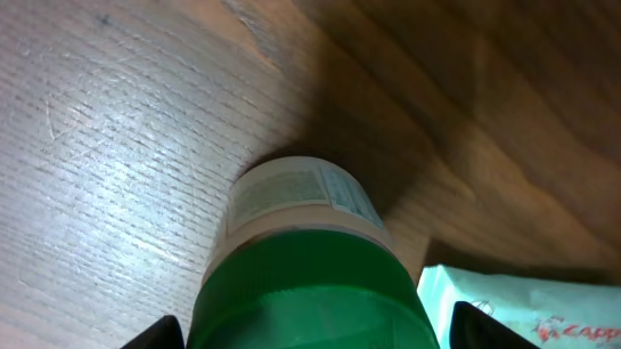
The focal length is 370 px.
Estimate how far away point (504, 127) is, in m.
0.153
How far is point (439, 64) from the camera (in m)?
0.139
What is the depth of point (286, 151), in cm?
15.0
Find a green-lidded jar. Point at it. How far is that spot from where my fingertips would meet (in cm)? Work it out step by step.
Where the fingertips would meet: pixel (305, 339), depth ≈ 9.5 cm
Green-lidded jar: pixel (313, 340), depth ≈ 8.4 cm
Ahead = object depth - fingertip depth = 8.4 - 9.5 = -1.1 cm
Right of the fingertips ≈ 0.2 cm
Down from the fingertips ≈ -0.4 cm
Straight-line distance = √(ahead² + right² + down²) = √((-1.1)² + 0.2² + (-0.4)²) = 1.2 cm
